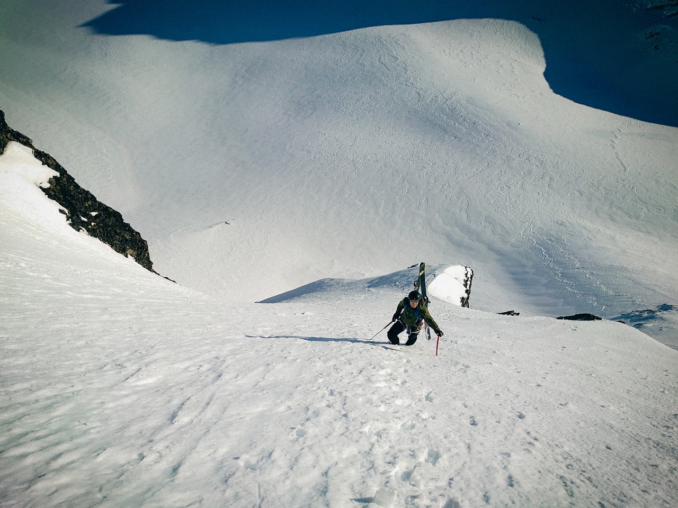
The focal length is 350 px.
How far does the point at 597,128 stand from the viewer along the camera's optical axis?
33875 mm

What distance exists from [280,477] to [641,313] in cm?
1923

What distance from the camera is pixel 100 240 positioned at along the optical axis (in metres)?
13.2

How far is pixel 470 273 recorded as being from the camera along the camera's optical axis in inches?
655

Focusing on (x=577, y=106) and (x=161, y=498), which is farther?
(x=577, y=106)

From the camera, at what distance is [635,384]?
19.3 ft

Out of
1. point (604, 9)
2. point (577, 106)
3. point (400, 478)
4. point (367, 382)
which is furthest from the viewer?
point (604, 9)

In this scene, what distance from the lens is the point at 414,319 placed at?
6289mm

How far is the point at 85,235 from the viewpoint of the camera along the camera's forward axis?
1260 centimetres

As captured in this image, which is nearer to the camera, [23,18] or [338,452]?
[338,452]

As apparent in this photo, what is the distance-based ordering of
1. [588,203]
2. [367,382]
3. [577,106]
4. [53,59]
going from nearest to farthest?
[367,382] < [588,203] < [577,106] < [53,59]

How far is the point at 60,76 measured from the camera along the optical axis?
4172 centimetres

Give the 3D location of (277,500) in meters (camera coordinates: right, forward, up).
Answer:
(-0.44, 2.52, -1.77)

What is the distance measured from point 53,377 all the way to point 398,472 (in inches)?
142

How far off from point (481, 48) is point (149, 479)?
175 ft

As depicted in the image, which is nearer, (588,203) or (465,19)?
(588,203)

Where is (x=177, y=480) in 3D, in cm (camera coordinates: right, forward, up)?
(-120, 260, -167)

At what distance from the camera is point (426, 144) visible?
33.0 metres

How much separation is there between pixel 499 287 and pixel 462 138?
54.2ft

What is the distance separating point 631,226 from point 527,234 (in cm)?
735

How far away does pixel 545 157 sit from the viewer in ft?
100

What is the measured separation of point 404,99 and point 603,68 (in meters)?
30.3

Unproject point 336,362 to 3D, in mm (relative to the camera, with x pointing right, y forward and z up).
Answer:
(-35, 5113, -1573)
